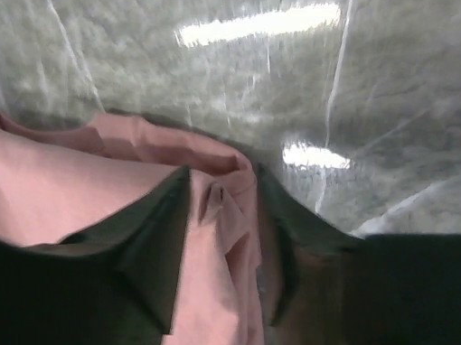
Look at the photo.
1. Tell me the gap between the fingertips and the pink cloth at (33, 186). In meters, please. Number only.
0.131
